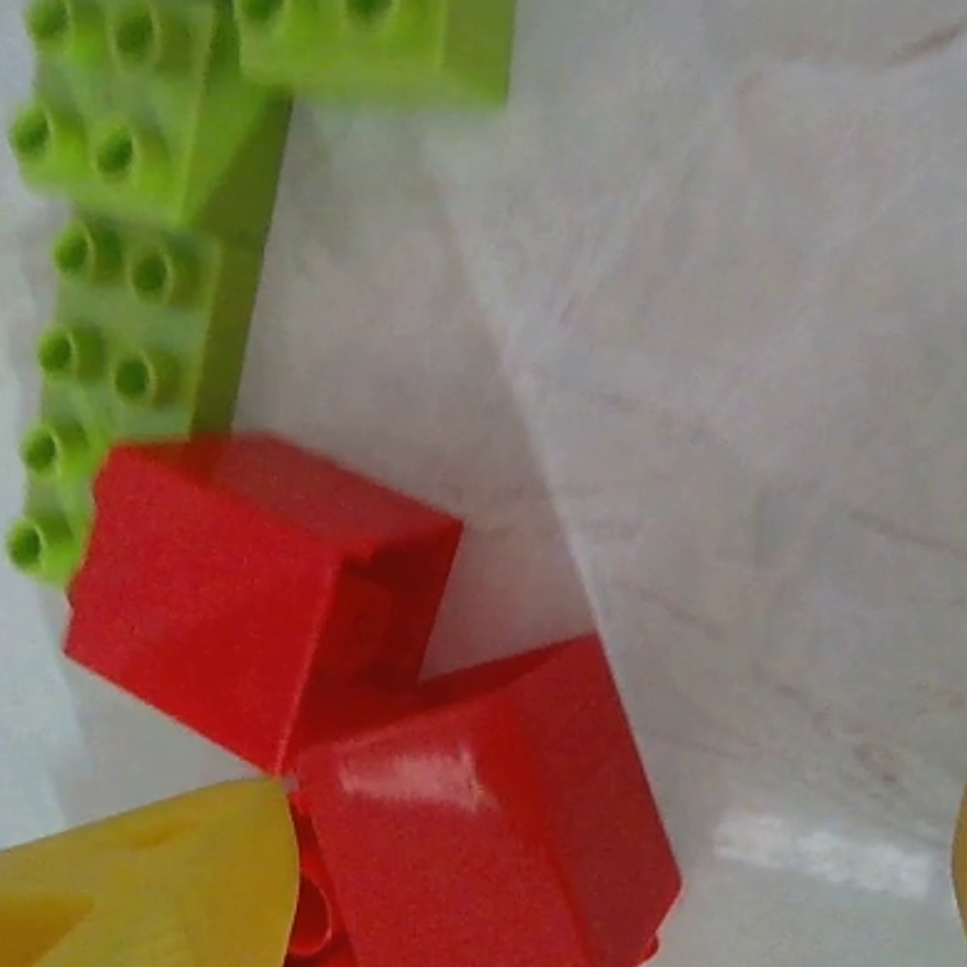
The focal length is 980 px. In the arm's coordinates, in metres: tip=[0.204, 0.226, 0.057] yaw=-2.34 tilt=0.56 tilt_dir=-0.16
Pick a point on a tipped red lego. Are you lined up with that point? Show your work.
Tipped red lego: pixel (484, 833)
Spot straight below the gripper: (727, 711)
Offset right in the picture ≈ -0.021 m
Offset up in the picture ≈ -0.008 m
Picture right, in the arm's axes = (cos(yaw), sin(yaw)) = (cos(-2.34), sin(-2.34)) = (-0.696, -0.718)
Picture up, in the arm's axes = (-sin(yaw), cos(yaw)) = (0.718, -0.696)
Move = offset right × picture right + offset up × picture up = -0.021 × (-0.696, -0.718) + (-0.008) × (0.718, -0.696) = (0.009, 0.021) m
Goal = tip + move = (0.204, 0.226) + (0.009, 0.021) = (0.213, 0.247) m
Length of the move = √(0.009² + 0.021²) = 0.023 m
Lined up (within 0.02 m)? 0.023 ≥ 0.02, so no
